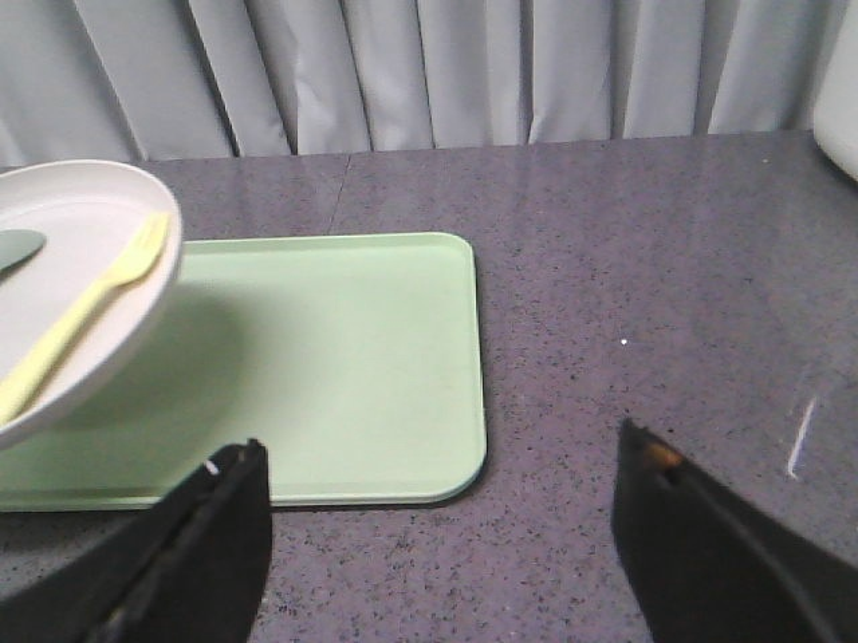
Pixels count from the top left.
claw tip to the tray at x=329, y=348 distance - 13.5 inches
